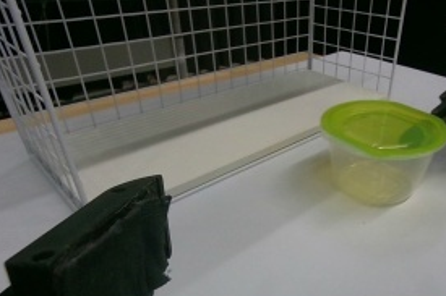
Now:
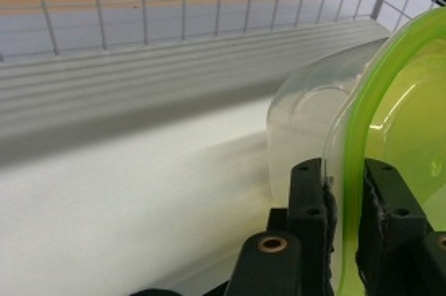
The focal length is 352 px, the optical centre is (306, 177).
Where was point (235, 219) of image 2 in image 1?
[242, 152]
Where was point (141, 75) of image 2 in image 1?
[184, 114]
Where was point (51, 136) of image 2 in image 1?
[152, 138]
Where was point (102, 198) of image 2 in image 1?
[182, 152]
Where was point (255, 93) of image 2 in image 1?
[243, 111]
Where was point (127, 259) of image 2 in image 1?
[198, 167]
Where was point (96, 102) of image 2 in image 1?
[167, 126]
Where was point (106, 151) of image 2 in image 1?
[178, 139]
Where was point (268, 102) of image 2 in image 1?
[251, 113]
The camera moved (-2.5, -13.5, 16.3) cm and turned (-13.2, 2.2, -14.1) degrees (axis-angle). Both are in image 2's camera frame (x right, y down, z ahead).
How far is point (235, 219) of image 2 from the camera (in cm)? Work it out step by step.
In image 1: (242, 152)
Lens distortion: small
With the camera's turn undone = (242, 152) rotated by (13.2, -2.2, 14.1) degrees = (243, 50)
Parallax in y = 50 - 219 = -169 px
Pixels from centre = 50 - 177 = -127 px
Depth = (focal length * move down - pixels from centre * move ahead) / parallax = (352 * (-13.5) - (-127) * 16.3) / (-169) = (-4752 - (-2070.1)) / (-169) = -2681.9 / (-169) = 15.9 cm
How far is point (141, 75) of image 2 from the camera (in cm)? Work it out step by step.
In image 1: (184, 114)
Lens distortion: small
With the camera's turn undone = (184, 114) rotated by (13.2, -2.2, 14.1) degrees = (189, -9)
Parallax in y = -9 - 75 = -84 px
Pixels from centre = -9 - 177 = -186 px
Depth = (focal length * move down - pixels from centre * move ahead) / parallax = (352 * (-13.5) - (-186) * 16.3) / (-84) = (-4752 - (-3031.8)) / (-84) = -1720.2 / (-84) = 20.5 cm
